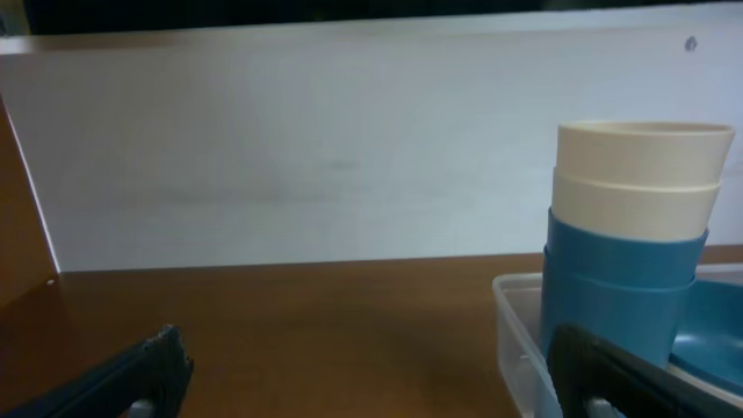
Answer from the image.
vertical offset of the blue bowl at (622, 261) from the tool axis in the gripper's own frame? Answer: down 0.054 m
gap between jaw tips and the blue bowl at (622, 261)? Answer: 0.198 m
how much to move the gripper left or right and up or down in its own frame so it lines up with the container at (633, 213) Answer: right 0.150 m / down 0.024 m
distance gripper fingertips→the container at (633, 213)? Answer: 0.194 m
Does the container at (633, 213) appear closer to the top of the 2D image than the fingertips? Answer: yes
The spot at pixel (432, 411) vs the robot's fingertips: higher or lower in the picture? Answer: lower
